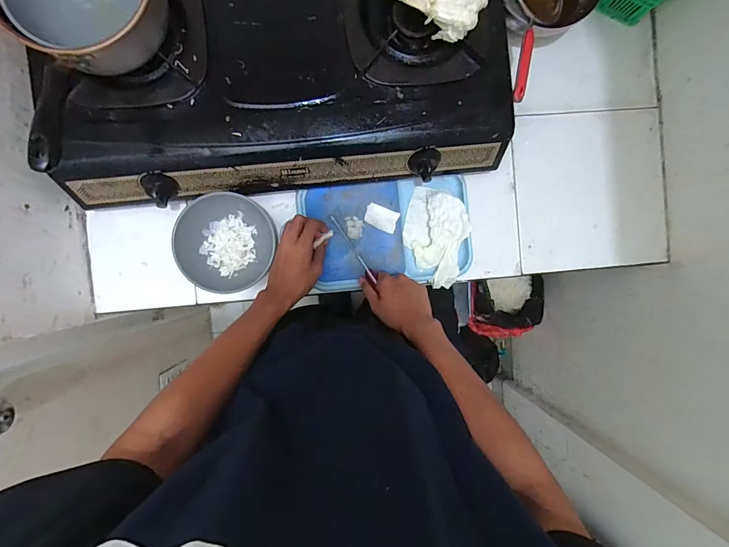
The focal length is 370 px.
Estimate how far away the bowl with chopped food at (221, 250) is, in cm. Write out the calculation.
Opposite edges: (171, 242), (278, 242)
True size ≈ 18.2 cm
Size in the image = 278 − 171 = 107 px
Distance from the camera = focal length × true size / size in the image = 370 × 18.2 / 107 = 62.9 cm
